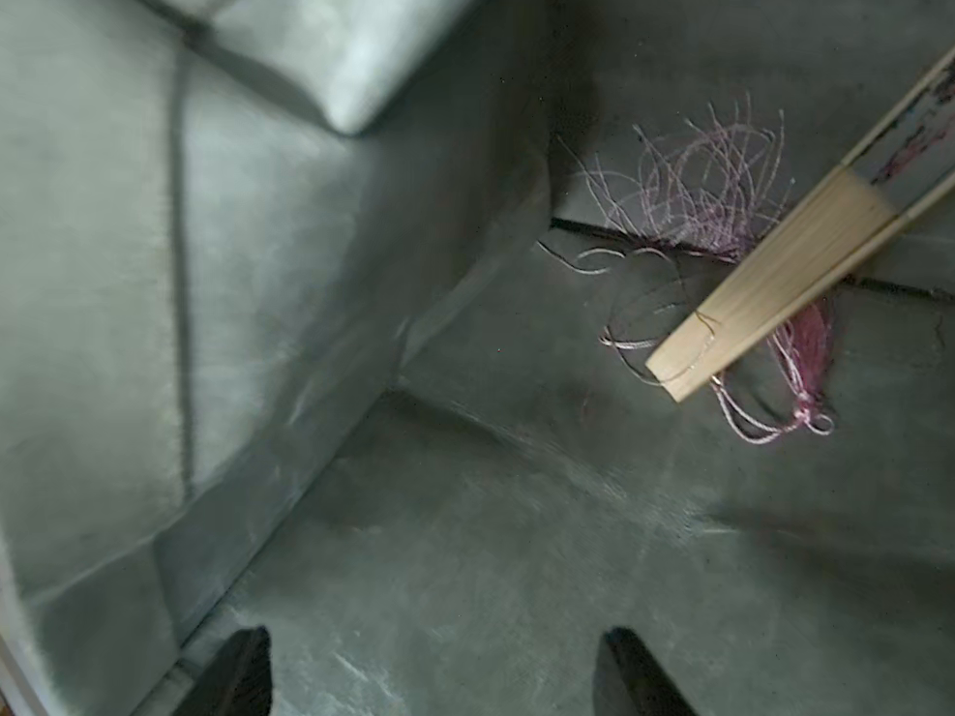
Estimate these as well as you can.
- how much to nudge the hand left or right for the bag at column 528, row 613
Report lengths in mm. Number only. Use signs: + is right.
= 29
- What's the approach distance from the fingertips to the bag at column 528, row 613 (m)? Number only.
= 0.083
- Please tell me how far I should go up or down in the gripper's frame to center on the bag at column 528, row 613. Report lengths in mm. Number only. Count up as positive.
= -90
